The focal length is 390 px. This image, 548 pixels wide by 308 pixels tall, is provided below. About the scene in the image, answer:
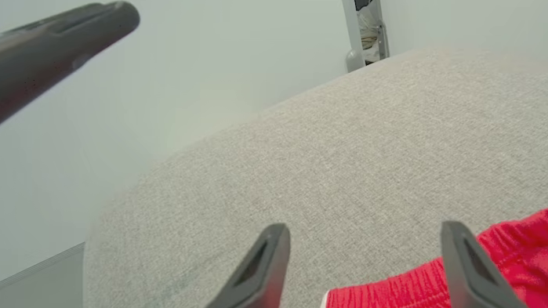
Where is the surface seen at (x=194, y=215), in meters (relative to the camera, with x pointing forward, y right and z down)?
(0.323, -0.061, 0.050)

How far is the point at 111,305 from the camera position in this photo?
28.1 cm

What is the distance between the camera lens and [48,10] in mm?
715

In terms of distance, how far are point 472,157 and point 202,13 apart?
2.147ft

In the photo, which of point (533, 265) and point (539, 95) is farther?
point (539, 95)

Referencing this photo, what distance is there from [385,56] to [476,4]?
367 millimetres

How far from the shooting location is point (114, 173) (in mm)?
866

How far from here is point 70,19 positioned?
152mm

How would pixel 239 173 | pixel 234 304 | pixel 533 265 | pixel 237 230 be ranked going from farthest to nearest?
1. pixel 239 173
2. pixel 237 230
3. pixel 533 265
4. pixel 234 304

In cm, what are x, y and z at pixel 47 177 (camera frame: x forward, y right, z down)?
(82.8, -42.5, 4.9)

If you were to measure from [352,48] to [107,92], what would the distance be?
0.513 m

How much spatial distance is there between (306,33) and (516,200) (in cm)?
72.2

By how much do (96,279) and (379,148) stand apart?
240 mm

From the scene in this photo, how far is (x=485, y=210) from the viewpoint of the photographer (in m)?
0.210

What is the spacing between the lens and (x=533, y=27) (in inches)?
26.40

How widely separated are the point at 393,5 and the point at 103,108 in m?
0.726

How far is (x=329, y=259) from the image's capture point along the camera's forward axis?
8.82 inches

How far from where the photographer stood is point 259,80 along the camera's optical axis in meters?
0.881

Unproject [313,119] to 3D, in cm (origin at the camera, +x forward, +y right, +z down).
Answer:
(39.2, 4.0, -3.3)

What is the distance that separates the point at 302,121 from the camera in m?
0.398

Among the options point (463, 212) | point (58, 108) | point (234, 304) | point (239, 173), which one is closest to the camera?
point (234, 304)

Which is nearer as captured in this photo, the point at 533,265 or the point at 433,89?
the point at 533,265

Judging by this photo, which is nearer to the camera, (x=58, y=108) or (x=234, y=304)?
(x=234, y=304)
